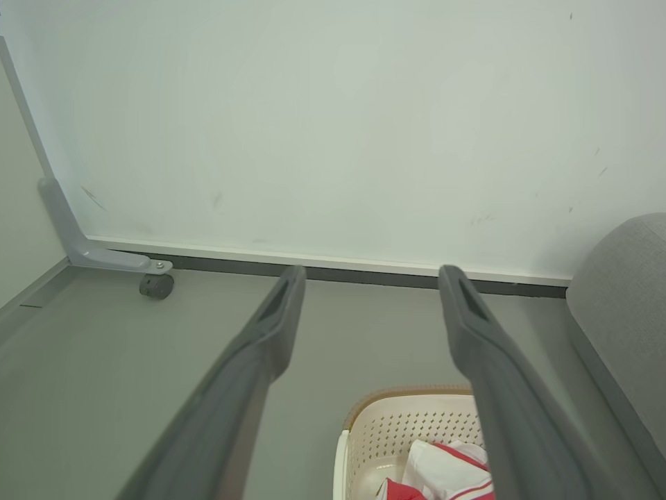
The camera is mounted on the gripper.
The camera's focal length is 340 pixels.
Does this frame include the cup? no
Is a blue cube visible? no
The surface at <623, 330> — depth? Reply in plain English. Roughly 49.3 centimeters.
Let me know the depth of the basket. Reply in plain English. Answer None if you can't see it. 46.8 centimeters or so.
